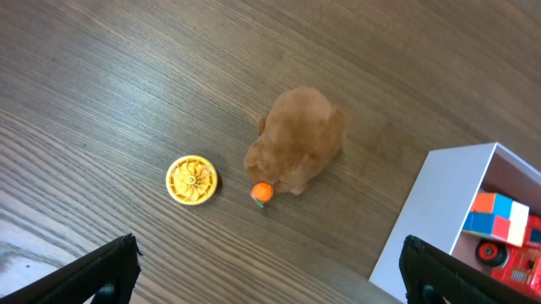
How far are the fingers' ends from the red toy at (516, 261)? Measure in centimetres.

38.8 centimetres

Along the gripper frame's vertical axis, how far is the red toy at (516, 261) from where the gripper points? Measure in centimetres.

down 18.9 centimetres

